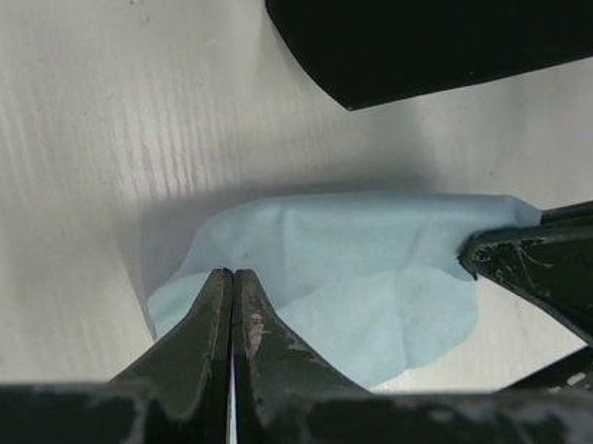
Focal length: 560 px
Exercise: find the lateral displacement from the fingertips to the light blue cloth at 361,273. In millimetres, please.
right by 48 mm

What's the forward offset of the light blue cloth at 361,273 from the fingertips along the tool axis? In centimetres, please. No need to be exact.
3 cm

